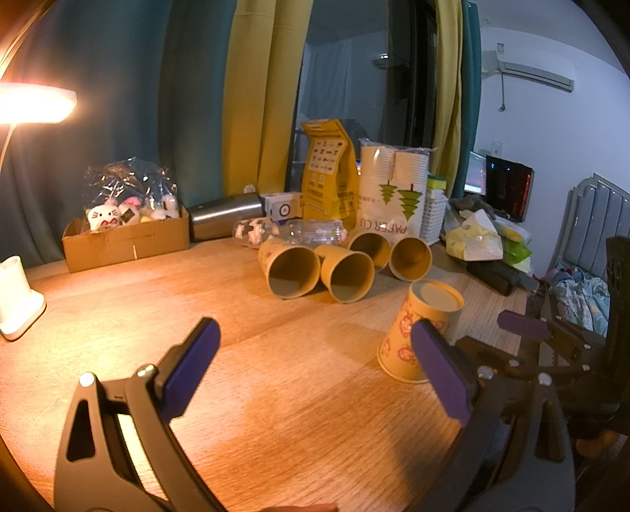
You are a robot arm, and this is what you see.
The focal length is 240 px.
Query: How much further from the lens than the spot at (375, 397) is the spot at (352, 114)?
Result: 110.0 cm.
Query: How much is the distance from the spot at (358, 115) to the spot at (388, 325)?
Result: 137.5 cm.
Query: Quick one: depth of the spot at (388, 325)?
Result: 28.0 cm.
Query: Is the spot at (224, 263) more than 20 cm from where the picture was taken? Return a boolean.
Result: True
